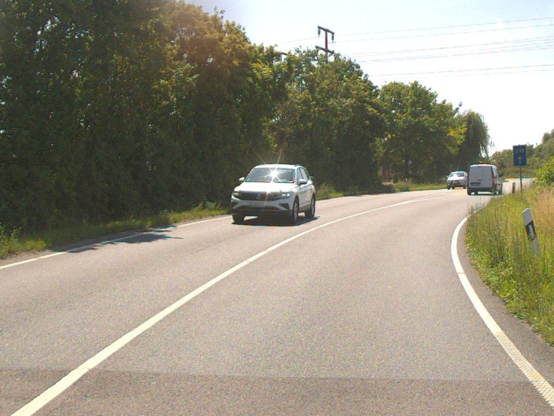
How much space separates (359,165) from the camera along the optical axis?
186ft

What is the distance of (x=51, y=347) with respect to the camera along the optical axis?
7.07 metres

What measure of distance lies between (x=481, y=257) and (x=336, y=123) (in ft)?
116

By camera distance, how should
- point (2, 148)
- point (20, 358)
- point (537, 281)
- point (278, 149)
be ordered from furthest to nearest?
1. point (278, 149)
2. point (2, 148)
3. point (537, 281)
4. point (20, 358)

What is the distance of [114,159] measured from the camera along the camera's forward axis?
2384cm

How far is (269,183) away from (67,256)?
9845 millimetres

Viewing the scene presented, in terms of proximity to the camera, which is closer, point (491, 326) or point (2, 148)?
point (491, 326)

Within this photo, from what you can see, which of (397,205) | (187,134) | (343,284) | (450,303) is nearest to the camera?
(450,303)

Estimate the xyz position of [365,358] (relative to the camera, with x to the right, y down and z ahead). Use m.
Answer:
(0.75, 1.22, 6.74)

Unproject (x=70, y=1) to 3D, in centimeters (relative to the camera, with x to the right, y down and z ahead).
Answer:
(-482, -461, 1877)

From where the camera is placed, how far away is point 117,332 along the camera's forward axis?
7.72 meters

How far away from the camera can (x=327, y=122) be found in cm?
4675

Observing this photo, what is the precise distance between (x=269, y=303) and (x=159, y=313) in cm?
145

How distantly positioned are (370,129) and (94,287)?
4580 centimetres

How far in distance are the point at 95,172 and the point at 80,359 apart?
1614cm

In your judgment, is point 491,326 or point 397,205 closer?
point 491,326

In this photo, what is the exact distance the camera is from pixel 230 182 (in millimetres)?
32249

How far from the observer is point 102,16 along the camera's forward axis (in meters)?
20.9

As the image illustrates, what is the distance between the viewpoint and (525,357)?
6.68 meters

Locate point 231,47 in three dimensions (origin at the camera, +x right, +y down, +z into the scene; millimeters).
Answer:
(-1775, -5903, 30587)

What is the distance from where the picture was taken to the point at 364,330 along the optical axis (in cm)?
793

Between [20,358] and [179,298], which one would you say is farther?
[179,298]

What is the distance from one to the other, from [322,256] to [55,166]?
30.4ft
